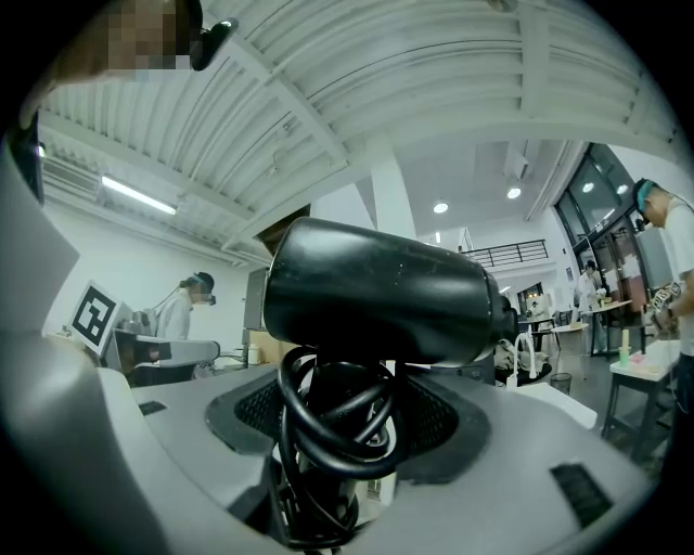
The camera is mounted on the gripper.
Out of the point at x=380, y=292 and the surface at x=268, y=231, which is closer in? point at x=380, y=292
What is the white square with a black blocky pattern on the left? It is a printed fiducial marker, the kind that cameras use for tracking.
For this image, is the surface at x=482, y=181 less than 1.7 m away from the camera? Write 1 for yes and 0 for no. 0
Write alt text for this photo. A fisheye view of a black cylindrical device with coiled black cables in a bright workspace, with people wearing headgear around it.
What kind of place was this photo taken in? It was taken in a large indoor workspace with white walls, a white ribbed ceiling and several work tables.
From where this photo was taken, how far away is the surface at x=440, y=203 in metres? Number only. 4.70
